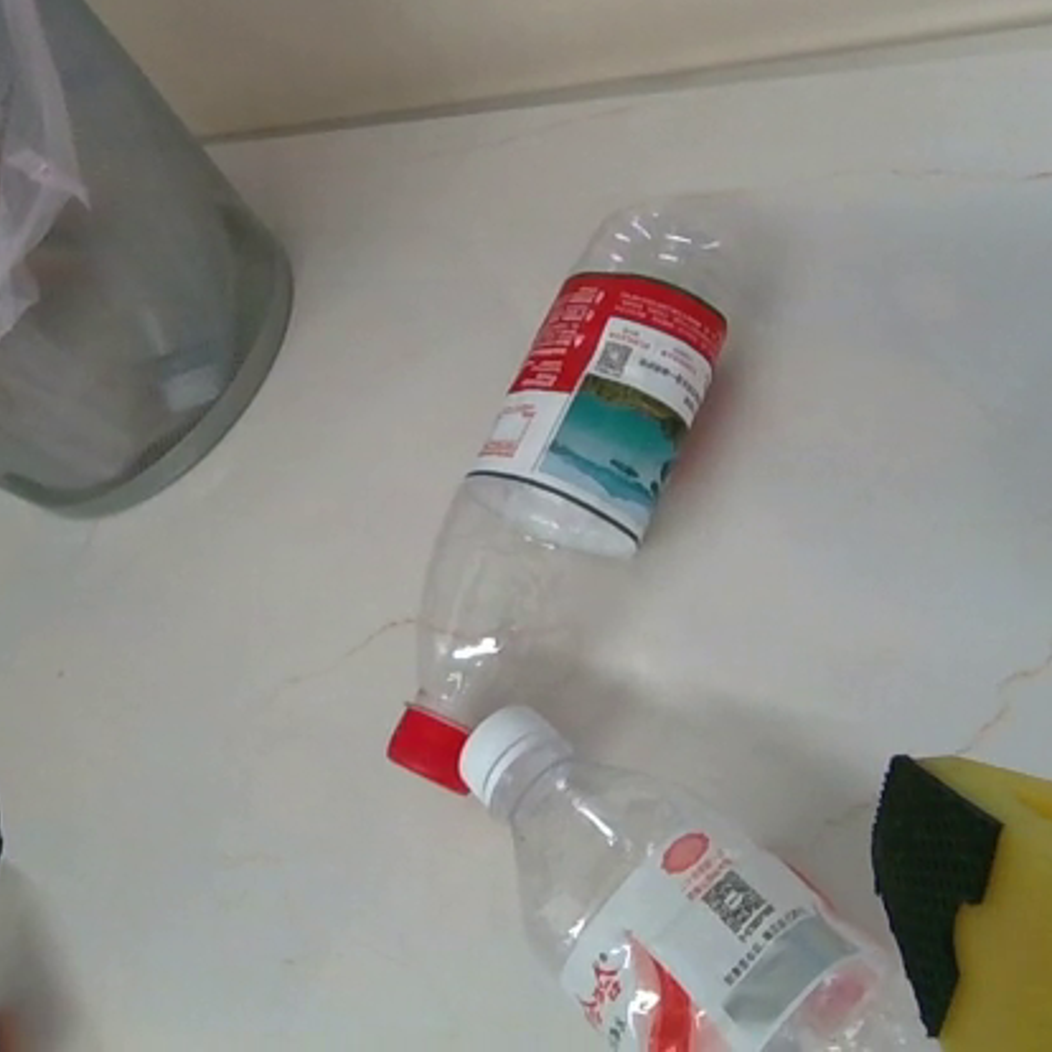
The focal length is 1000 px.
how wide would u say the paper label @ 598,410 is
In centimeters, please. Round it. About 6 cm.
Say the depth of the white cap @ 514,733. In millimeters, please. About 311 mm.
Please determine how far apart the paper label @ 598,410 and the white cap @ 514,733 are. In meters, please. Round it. About 0.11 m.
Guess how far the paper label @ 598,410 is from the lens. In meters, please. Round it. About 0.35 m.
